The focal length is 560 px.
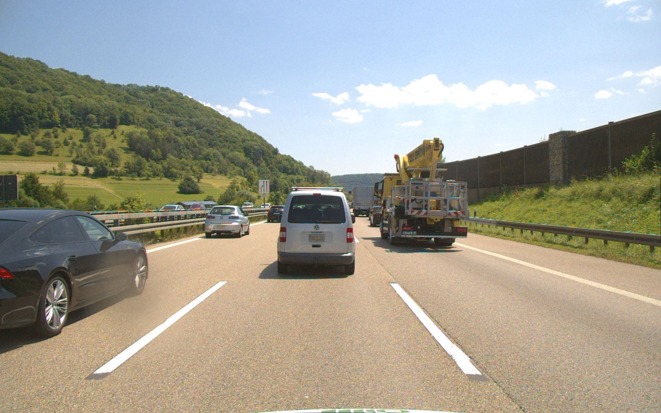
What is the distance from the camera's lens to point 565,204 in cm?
3071

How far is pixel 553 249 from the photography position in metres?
19.2

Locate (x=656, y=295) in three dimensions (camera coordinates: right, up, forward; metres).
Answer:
(5.53, -1.52, 9.59)

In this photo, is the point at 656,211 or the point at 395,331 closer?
the point at 395,331

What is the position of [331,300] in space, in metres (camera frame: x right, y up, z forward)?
(-0.07, -1.49, 8.90)

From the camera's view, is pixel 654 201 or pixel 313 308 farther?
pixel 654 201

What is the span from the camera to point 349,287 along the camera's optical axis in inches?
405

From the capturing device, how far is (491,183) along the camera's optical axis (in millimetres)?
50010

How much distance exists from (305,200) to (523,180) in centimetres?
3336

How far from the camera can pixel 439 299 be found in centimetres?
891

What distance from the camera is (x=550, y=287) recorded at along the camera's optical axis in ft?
34.0

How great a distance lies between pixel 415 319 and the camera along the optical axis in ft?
24.6

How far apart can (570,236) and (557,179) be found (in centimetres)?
1702

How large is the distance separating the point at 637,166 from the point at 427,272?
60.8ft

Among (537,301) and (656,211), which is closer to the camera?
(537,301)

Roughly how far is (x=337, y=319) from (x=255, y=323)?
3.60 feet

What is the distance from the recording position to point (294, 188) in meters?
13.2

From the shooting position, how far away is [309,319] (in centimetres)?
745

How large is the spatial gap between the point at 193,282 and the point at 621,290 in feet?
26.0

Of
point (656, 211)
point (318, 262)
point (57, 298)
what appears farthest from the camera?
point (656, 211)

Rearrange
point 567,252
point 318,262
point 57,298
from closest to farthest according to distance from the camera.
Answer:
point 57,298
point 318,262
point 567,252

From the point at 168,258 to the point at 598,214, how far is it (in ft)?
64.1

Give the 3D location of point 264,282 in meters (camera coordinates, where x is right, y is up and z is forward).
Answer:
(-1.41, -1.49, 10.93)
